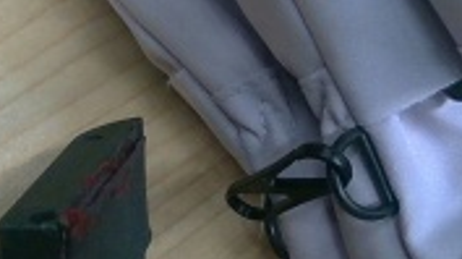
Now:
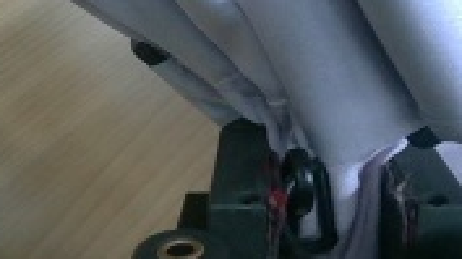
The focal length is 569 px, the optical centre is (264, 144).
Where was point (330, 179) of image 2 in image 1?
moved
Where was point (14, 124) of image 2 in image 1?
out of view
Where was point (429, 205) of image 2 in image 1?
on the gripper
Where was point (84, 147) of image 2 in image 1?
out of view
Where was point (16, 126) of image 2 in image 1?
out of view
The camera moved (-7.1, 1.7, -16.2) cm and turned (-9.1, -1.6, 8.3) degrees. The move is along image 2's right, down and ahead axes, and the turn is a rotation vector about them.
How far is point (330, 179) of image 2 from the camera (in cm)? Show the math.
In image 1: it moved, so can't triangulate
Depth by eye ≈ 8.8 cm
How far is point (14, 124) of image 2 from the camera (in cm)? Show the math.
In image 1: out of view, so can't triangulate
Depth by eye ≈ 22.3 cm
